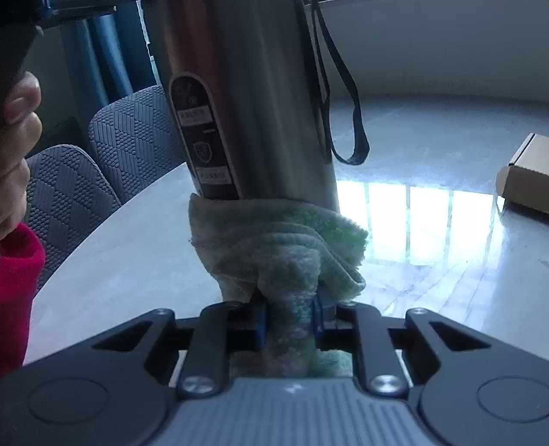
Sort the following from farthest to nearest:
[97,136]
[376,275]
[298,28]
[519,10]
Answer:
1. [97,136]
2. [519,10]
3. [376,275]
4. [298,28]

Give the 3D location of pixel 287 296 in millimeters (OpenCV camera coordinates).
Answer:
(4, 25, 106)

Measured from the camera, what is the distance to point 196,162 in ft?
0.374

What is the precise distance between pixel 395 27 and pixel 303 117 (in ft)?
1.975

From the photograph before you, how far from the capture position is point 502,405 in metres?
0.041

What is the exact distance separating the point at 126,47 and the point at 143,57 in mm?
87

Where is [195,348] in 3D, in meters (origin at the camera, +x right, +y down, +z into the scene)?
(-0.019, 0.030, 0.071)

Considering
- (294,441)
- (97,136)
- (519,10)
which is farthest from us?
(97,136)

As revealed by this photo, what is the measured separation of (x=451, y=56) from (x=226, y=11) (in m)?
0.621

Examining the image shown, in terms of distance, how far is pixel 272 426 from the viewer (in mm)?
47

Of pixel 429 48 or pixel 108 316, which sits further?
pixel 429 48

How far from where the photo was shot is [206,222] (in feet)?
0.394

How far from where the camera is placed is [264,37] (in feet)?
0.295

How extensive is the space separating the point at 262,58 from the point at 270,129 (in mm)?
24

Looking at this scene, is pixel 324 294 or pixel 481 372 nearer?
pixel 481 372

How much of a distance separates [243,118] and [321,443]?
0.092m

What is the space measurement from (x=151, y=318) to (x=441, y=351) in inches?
2.99

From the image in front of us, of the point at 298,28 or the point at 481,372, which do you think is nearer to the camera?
the point at 481,372

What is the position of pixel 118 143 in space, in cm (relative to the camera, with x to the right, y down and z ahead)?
(-44.0, -21.8, 80.9)

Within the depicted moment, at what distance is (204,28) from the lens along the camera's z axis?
0.086 meters

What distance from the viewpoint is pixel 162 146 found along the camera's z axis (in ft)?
2.963

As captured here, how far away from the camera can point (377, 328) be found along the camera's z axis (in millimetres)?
79

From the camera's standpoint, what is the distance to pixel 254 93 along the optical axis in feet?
0.319
